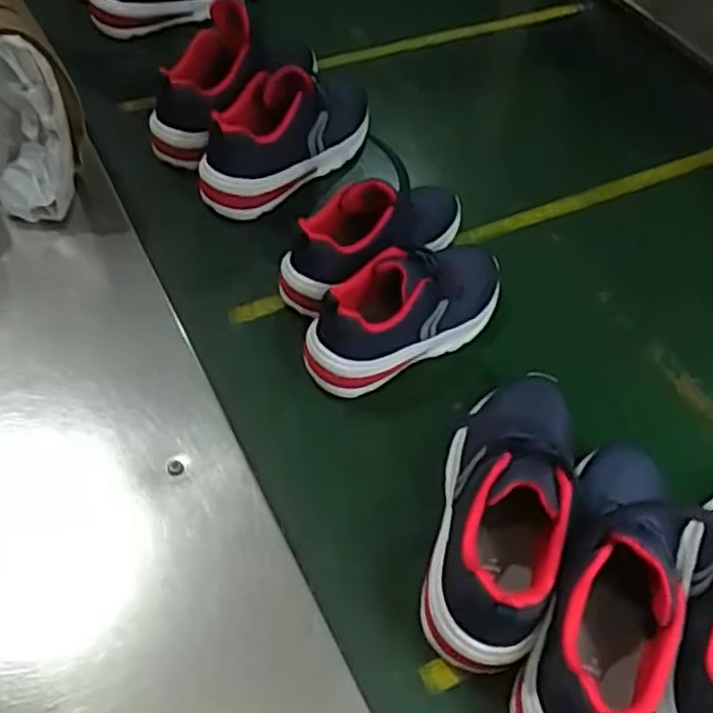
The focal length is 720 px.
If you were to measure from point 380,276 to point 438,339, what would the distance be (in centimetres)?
8.3

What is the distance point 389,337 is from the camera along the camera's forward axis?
593 millimetres

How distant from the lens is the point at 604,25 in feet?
3.448

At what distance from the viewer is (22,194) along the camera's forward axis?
0.635m

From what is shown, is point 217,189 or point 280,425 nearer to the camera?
point 280,425

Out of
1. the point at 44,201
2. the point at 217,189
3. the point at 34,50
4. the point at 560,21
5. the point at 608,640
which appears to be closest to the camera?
the point at 608,640

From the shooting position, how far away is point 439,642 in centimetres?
48.5

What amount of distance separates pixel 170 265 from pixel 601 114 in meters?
0.749

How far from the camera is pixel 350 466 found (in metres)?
0.610

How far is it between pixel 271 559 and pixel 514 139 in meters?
0.827

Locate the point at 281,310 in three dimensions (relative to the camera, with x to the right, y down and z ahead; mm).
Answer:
(-69, -42, 661)

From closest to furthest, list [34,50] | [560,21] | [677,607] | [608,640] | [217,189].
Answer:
[677,607] → [608,640] → [34,50] → [217,189] → [560,21]

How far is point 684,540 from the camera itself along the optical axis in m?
0.543

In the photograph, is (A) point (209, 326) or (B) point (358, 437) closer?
(B) point (358, 437)

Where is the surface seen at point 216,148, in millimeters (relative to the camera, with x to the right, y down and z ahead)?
(-142, -211, 732)

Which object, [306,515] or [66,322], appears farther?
[66,322]

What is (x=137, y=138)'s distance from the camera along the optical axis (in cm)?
74.8

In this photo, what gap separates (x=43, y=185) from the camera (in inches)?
24.82

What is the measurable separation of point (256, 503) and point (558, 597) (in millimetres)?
224

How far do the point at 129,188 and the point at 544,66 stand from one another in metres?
0.658

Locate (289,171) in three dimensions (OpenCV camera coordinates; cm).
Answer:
(-6.8, -18.7, 73.1)

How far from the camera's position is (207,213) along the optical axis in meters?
0.730

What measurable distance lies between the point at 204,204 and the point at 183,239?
0.134 ft
